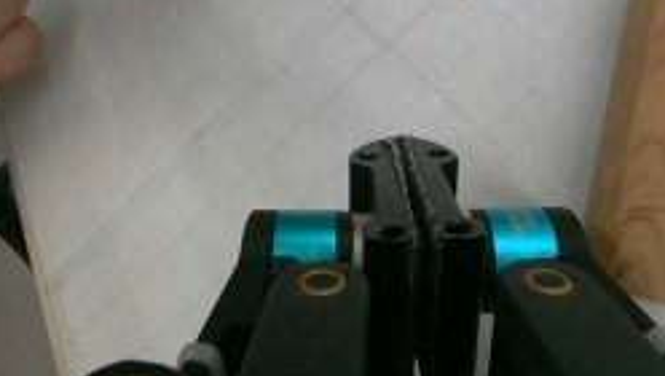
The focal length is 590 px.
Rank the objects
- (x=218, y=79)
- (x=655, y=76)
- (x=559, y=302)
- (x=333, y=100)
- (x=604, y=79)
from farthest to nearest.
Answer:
(x=218, y=79), (x=333, y=100), (x=604, y=79), (x=655, y=76), (x=559, y=302)

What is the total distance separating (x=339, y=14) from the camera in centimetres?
16.1

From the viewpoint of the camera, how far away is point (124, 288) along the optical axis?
161 mm

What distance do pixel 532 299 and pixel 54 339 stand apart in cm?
14.9

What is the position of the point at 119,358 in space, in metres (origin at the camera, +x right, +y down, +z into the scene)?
(-0.055, 0.044, 0.153)

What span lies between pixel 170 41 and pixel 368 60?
8.0cm

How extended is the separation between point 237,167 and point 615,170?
0.095m

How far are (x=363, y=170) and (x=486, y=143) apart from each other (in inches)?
1.61

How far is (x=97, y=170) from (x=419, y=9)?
113 millimetres

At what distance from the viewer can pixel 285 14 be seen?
0.172 meters

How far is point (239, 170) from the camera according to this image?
15.7 centimetres

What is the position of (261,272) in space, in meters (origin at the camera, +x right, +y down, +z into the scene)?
(-0.010, 0.011, 0.080)

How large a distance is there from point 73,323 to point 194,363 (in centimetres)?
11.9

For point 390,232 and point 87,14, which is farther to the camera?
point 87,14

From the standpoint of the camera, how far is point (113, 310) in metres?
0.160

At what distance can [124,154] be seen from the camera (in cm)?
18.4

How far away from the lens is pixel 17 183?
0.209 meters

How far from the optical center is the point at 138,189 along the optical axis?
0.174 metres

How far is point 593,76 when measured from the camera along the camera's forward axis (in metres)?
0.118

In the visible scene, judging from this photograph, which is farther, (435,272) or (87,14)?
(87,14)

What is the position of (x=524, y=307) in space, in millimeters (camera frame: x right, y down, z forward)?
(21, 13, 63)

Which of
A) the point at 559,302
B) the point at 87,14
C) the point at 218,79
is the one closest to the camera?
the point at 559,302
